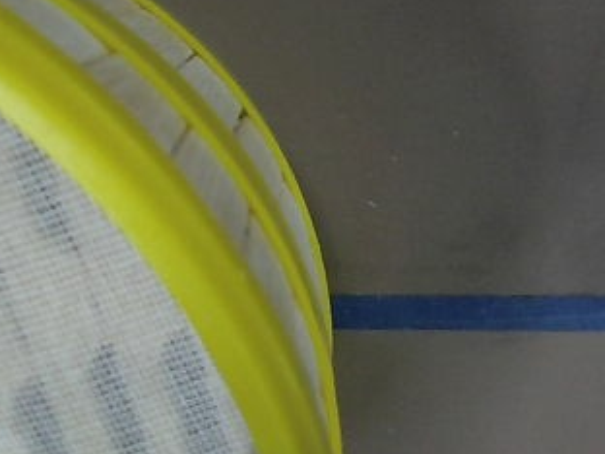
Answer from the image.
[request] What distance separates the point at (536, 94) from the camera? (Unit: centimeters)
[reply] 22.3 cm
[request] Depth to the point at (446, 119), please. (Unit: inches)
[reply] 8.9 in
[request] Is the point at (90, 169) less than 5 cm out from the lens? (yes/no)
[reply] no
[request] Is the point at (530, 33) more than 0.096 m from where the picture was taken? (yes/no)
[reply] yes
